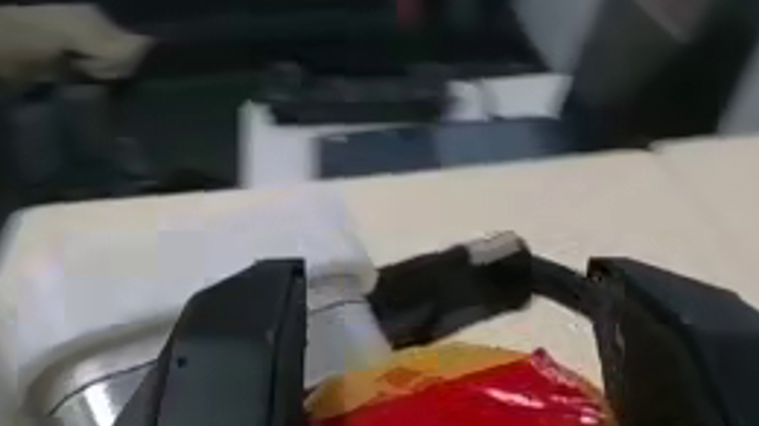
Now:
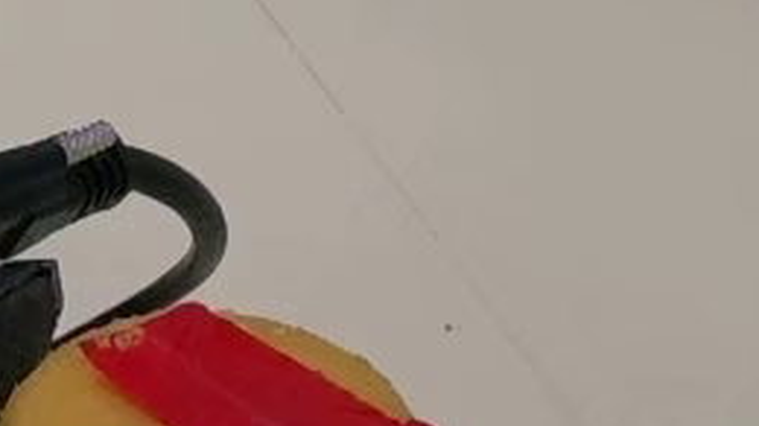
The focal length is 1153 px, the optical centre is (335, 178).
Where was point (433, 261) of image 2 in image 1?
out of view
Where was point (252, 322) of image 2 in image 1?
moved
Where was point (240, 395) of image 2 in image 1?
on the gripper
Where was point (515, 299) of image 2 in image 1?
out of view
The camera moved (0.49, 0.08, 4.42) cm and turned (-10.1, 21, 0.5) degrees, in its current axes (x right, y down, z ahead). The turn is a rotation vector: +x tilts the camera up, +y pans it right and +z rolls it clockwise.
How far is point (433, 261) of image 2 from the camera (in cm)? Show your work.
In image 1: out of view, so can't triangulate
Depth ≈ 44.0 cm
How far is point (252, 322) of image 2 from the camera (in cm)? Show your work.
In image 1: it moved, so can't triangulate
Depth ≈ 8.5 cm
